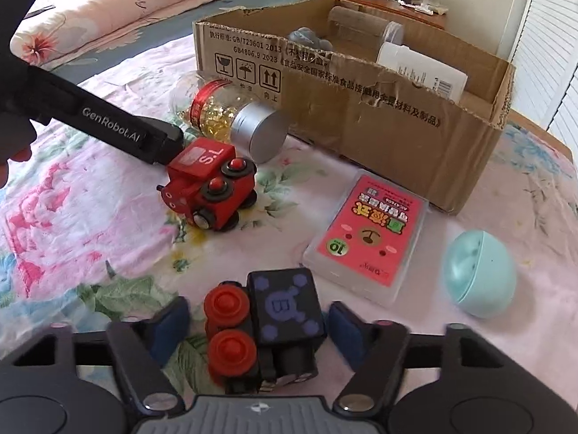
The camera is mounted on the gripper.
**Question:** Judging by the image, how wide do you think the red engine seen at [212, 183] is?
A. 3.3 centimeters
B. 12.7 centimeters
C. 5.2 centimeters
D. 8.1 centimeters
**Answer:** C

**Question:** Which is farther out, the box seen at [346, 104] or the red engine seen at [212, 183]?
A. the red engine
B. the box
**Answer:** B

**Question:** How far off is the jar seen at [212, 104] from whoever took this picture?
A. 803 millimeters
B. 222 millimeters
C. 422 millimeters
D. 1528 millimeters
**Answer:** B

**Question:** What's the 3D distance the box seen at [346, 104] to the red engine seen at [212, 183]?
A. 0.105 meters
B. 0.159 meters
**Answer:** A

